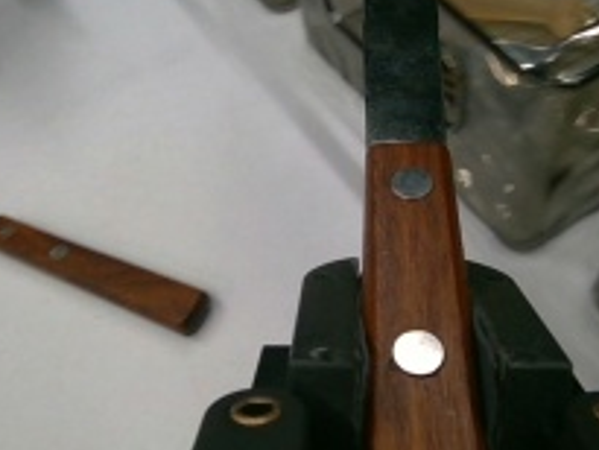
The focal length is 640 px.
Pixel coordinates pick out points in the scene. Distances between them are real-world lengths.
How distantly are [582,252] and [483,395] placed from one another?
15.0 centimetres

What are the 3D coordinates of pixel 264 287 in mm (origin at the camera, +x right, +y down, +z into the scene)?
(-12, 22, 220)

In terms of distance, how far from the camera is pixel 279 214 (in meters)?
0.237

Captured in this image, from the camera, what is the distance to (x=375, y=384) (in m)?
0.076

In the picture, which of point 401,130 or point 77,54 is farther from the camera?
point 77,54

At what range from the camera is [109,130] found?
280 mm

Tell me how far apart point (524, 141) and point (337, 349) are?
12.2 cm

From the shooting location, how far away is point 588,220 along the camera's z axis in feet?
0.694

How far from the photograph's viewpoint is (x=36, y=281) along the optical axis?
24.0 centimetres

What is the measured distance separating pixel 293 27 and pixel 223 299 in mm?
141

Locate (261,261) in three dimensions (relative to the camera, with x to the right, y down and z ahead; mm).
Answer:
(-13, 13, 226)

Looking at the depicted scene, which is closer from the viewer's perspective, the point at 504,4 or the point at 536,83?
the point at 536,83

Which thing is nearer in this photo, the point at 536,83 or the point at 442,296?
the point at 442,296

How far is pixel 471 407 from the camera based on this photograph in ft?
0.238

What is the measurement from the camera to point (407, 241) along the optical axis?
0.292 feet

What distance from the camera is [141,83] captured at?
11.59 inches

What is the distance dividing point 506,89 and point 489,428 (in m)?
0.116
